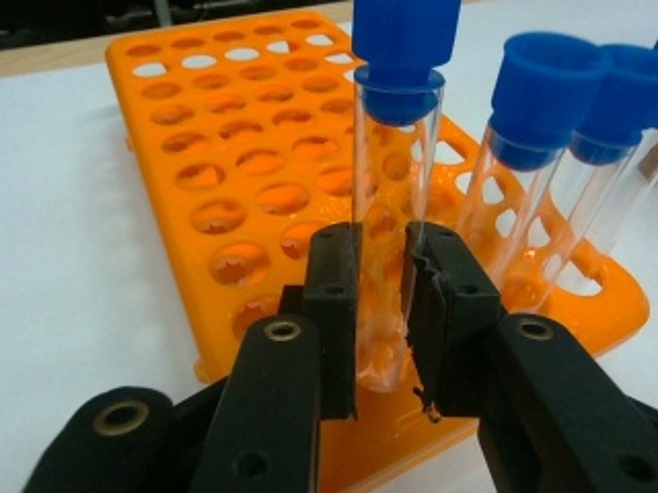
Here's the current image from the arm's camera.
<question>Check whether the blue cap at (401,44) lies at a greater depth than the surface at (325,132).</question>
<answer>No.</answer>
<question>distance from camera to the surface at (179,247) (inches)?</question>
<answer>Roughly 5in.</answer>
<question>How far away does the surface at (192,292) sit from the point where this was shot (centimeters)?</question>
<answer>Roughly 13cm.</answer>
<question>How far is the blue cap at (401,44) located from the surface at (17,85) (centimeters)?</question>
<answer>Roughly 33cm.</answer>
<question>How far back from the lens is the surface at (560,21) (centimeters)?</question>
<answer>Roughly 40cm.</answer>
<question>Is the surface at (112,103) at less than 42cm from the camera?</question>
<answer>Yes.</answer>
